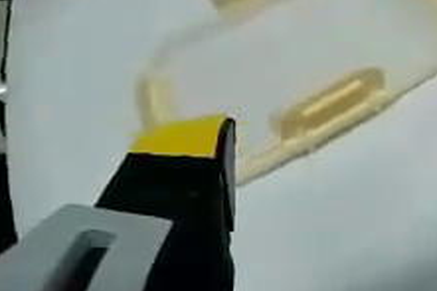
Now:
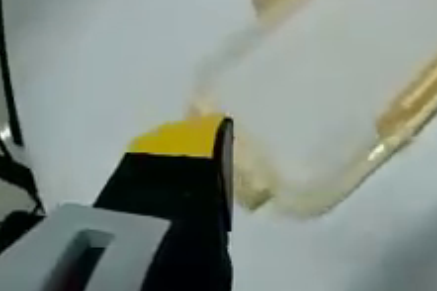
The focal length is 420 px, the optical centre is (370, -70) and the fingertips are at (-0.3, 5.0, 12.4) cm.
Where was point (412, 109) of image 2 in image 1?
[313, 120]
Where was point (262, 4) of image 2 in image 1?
[221, 2]
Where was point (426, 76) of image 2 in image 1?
[331, 91]
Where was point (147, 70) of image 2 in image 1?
[121, 39]
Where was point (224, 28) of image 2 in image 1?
[191, 17]
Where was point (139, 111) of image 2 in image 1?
[105, 73]
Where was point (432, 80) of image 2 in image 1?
[336, 97]
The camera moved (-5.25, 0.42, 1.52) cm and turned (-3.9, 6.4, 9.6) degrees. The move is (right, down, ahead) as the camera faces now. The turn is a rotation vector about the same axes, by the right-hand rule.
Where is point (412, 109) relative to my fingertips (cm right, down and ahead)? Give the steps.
Match in image 1: (313, 120)
Lens distortion: large, but it has little effect on this depth
Without the rotation = (313, 120) rotated by (3.9, -6.4, -9.6) degrees = (297, 100)
Shift in x = 297 − 412 = -115 px
Pixels from centre = 297 − 370 = -73 px
Depth = (focal length × move right − pixels from centre × move ahead) ÷ shift = (420 × (-5.25) − (-73) × 1.52) ÷ (-115) = (-2205 − (-110.96)) ÷ (-115) = -2094.04 ÷ (-115) = 18.2 cm
Right of the camera ≈ 2.0 cm
Down from the camera ≈ 8.3 cm
Offset = (right, down, depth) − fingertips = (2.0, 8.3, 18.2) − (-0.3, 5.0, 12.4) = (2.3, 3.3, 5.8) cm
Would closing now pinch that exact spot? no
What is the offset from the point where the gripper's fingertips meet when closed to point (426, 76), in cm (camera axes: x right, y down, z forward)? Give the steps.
Match in image 1: (331, 91)
Lens distortion: large, but it has little effect on this depth
Without the rotation = (331, 91) rotated by (3.9, -6.4, -9.6) degrees = (310, 69)
Shift in x = 310 − 426 = -116 px
Pixels from centre = 310 − 370 = -60 px
Depth = (focal length × move right − pixels from centre × move ahead) ÷ shift = (420 × (-5.25) − (-60) × 1.52) ÷ (-116) = (-2205 − (-91.2)) ÷ (-116) = -2113.8 ÷ (-116) = 18.2 cm
Right of the camera ≈ 2.6 cm
Down from the camera ≈ 6.6 cm
Offset = (right, down, depth) − fingertips = (2.6, 6.6, 18.2) − (-0.3, 5.0, 12.4) = (2.9, 1.6, 5.8) cm
Would closing now pinch that exact spot? no
